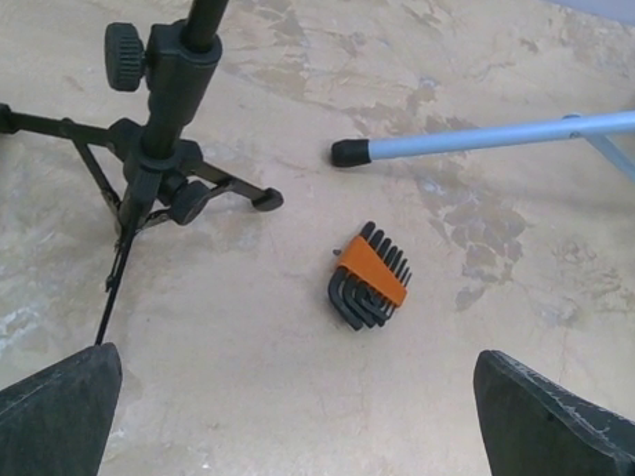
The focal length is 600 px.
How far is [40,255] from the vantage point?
1.020 ft

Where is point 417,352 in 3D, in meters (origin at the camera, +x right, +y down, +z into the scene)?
(0.065, 0.075, 0.386)

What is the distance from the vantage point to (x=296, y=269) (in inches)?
14.68

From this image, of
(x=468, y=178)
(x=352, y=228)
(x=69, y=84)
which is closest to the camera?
(x=69, y=84)

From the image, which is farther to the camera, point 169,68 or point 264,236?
point 264,236

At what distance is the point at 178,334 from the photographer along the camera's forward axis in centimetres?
32.4

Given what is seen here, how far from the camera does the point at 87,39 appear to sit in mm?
377

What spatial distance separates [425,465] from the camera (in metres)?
0.355

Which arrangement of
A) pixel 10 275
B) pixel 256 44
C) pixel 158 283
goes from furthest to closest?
pixel 256 44 → pixel 158 283 → pixel 10 275

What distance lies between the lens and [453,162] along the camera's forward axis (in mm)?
474

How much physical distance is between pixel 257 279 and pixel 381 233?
0.095m

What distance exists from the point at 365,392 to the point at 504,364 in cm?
24.2

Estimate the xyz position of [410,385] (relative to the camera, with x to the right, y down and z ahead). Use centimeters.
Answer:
(5.9, 9.4, 37.4)

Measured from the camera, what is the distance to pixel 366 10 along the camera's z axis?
0.505m

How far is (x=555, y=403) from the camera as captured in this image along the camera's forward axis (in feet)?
0.333

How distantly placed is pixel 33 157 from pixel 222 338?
0.473 ft

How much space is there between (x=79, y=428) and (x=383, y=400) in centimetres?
26.2

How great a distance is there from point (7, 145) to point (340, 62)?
0.811 feet

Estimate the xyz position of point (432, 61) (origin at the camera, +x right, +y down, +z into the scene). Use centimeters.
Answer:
(9.9, -15.1, 51.5)

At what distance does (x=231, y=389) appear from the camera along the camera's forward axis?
32.5 centimetres

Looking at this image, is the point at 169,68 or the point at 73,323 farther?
the point at 73,323

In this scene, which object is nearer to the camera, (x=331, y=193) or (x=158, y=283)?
(x=158, y=283)

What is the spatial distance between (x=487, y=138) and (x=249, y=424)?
9.08 inches
